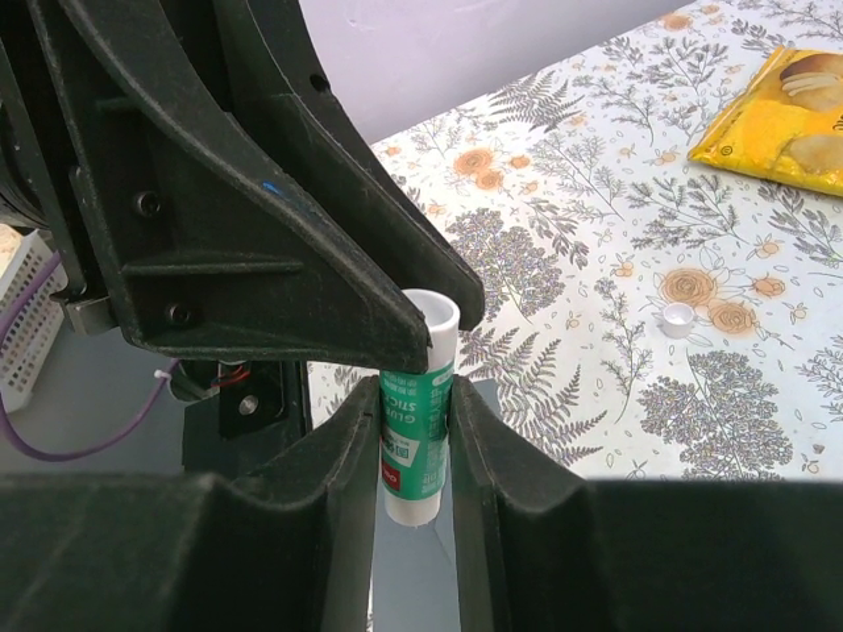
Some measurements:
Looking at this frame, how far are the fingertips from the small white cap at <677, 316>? 31.2 centimetres, roughly.
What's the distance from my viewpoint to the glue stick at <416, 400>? Somewhere near 12.9 centimetres.
